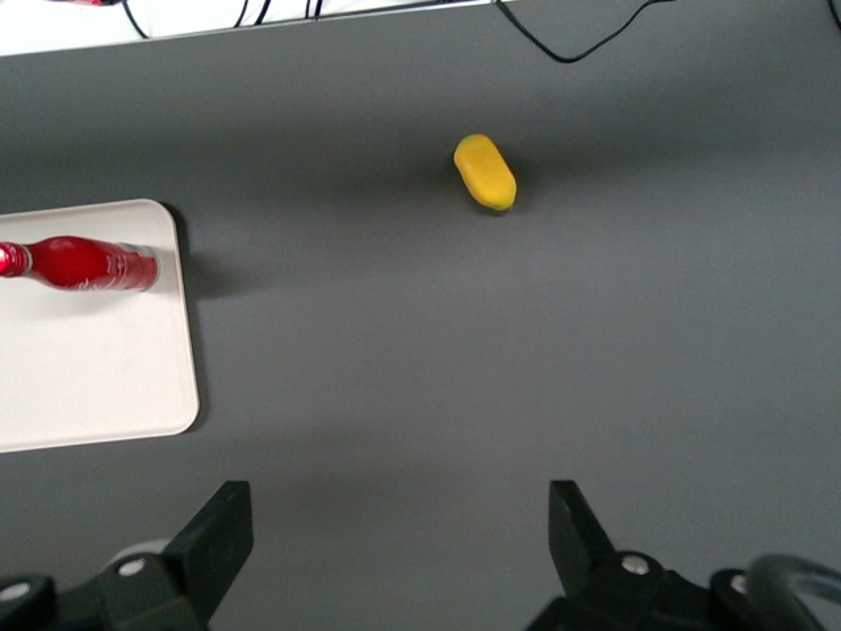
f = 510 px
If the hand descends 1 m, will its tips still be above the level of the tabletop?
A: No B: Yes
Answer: A
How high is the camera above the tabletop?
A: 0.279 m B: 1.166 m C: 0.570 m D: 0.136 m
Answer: C
